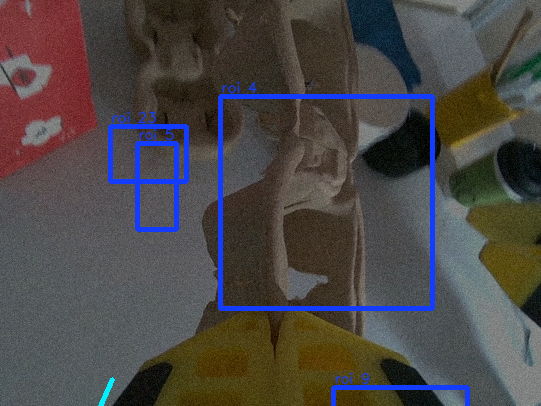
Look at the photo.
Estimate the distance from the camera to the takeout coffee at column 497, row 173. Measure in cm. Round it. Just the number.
44
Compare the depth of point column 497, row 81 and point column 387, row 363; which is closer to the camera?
point column 387, row 363
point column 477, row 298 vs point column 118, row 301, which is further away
point column 477, row 298
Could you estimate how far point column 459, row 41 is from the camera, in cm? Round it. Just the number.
68
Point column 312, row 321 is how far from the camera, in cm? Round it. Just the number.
8
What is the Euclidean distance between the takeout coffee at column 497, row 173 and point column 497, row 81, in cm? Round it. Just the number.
14
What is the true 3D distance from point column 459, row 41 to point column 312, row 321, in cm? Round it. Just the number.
80
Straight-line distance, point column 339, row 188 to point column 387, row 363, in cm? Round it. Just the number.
9
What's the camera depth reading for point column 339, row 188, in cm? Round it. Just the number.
15
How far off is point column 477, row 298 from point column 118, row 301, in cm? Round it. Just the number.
50
